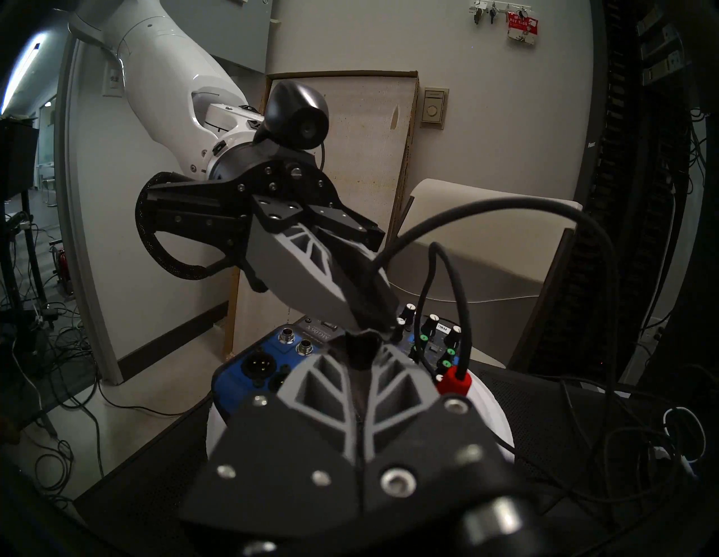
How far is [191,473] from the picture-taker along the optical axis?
0.522ft

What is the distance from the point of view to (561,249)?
22.08 inches

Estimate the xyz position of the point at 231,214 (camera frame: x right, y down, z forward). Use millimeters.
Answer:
(-67, -31, 144)

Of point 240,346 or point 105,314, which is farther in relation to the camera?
point 240,346

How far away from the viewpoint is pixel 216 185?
0.137m

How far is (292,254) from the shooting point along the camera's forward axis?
11.9 cm

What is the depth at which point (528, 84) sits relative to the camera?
805mm

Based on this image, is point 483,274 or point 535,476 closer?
point 535,476

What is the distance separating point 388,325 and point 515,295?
1.099 meters

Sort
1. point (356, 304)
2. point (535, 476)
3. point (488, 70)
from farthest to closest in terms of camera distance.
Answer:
point (488, 70)
point (535, 476)
point (356, 304)

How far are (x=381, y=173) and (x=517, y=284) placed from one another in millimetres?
672

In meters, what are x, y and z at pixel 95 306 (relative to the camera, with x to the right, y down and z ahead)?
(-0.908, 0.121, 0.808)

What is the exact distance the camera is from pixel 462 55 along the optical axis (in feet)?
2.792

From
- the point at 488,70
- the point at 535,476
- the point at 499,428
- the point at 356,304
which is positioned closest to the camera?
the point at 356,304

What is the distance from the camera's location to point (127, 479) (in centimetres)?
14.0

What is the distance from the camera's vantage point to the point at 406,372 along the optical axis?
9.0 centimetres

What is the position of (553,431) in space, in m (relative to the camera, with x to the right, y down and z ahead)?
(0.184, 0.148, 0.218)

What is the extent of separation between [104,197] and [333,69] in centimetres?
97.0

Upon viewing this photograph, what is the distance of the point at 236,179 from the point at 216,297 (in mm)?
1447

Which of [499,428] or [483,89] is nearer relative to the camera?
[499,428]

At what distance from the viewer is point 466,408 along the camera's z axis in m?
0.072

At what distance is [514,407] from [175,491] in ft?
0.961

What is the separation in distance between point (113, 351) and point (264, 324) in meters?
0.598
